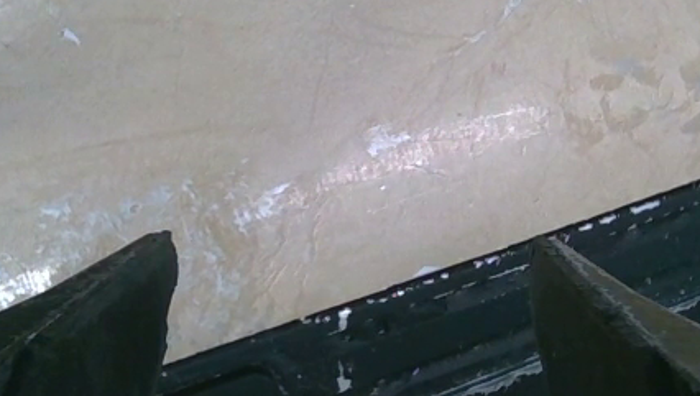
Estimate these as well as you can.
Let me check the distance from the spot at column 569, row 140 to the spot at column 467, row 209.
[A] 3.1 cm
[B] 0.7 cm
[C] 6.3 cm
[D] 1.5 cm

C

Is the spot at column 569, row 140 more distant from the camera than 80 cm?
[A] Yes
[B] No

B

What's the length of the vector from the spot at column 10, row 22 to the spot at column 135, row 349?
[A] 11.1 cm
[B] 18.9 cm
[C] 54.9 cm
[D] 32.2 cm

B

Is the spot at column 10, row 22 more in the foreground than the spot at column 135, row 349?
[A] No
[B] Yes

A

depth of the spot at column 260, row 40
[A] 43.4 cm
[B] 19.6 cm
[C] 13.2 cm
[D] 29.2 cm

D

From this vantage point, how far off is the spot at column 467, row 209?
[A] 53.4 cm
[B] 33.8 cm

B

Tell which is farther away: the spot at column 439, row 79 or the spot at column 53, row 322.
[A] the spot at column 439, row 79
[B] the spot at column 53, row 322

A

